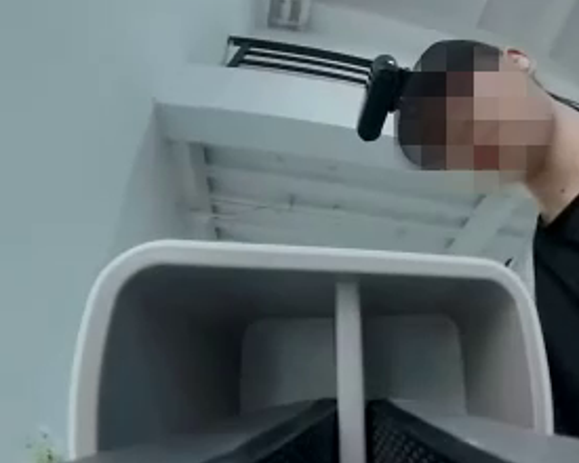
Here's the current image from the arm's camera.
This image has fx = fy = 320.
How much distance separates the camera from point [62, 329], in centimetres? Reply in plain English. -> From the viewpoint of this photo, point [62, 329] is 89.5 cm away.
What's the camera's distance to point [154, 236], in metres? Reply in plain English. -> Measured from the camera, point [154, 236] is 1.534 m away.
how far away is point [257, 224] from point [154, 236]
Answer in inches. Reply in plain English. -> Going straight from point [154, 236] to point [257, 224] covers 32.5 in.
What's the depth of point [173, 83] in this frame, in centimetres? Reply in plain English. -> Point [173, 83] is at a depth of 145.0 cm.
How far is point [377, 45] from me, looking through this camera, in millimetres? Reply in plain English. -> The estimated depth of point [377, 45] from the camera is 3005 mm.
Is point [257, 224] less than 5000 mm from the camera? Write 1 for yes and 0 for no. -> 1
